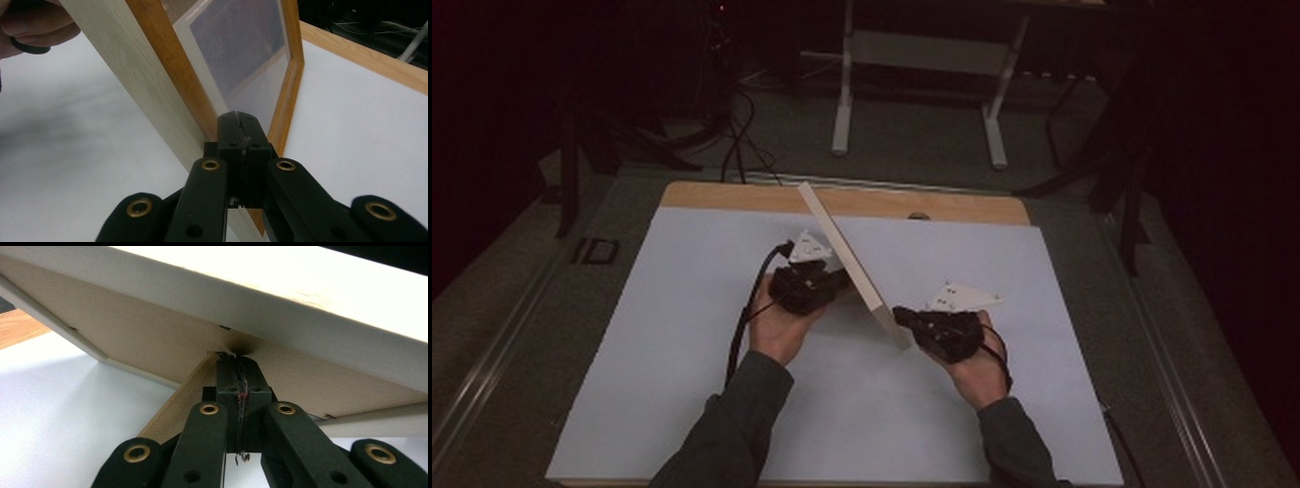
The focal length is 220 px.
**Question:** Of the two, the spot at x=117, y=220 and the spot at x=331, y=107, which one is farther back?
**Answer:** The spot at x=331, y=107

**Question:** Would the spot at x=347, y=33 be more than 2000 millimeters from the camera in this shot? Answer yes or no.
**Answer:** No

**Question:** Please tell me the depth of the spot at x=268, y=164 as seen from the camera.
**Answer:** 73 millimeters

**Question:** What's the distance from my viewpoint to the spot at x=47, y=122?
**Answer:** 255 millimeters

**Question:** Estimate the distance from the camera to the spot at x=246, y=175.
**Answer:** 80 millimeters

**Question:** Tell me how far it is between the spot at x=331, y=107 and the spot at x=395, y=25.
**Answer:** 1882 millimeters

**Question:** The spot at x=347, y=33 from the spot at x=246, y=175, distance?
**Answer:** 1909 millimeters

